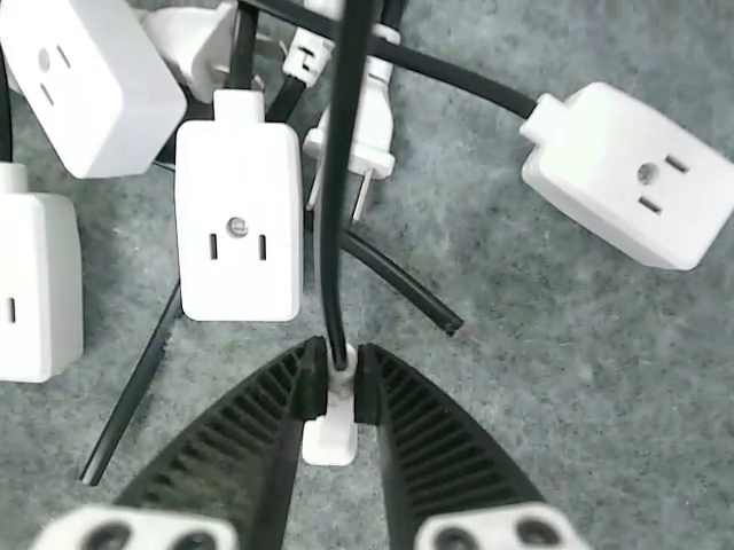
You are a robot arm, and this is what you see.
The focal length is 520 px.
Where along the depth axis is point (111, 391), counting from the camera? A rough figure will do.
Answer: 158 millimetres
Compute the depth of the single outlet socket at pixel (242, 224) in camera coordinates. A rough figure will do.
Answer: 131 millimetres
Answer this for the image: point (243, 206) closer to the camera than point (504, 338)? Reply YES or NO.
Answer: YES
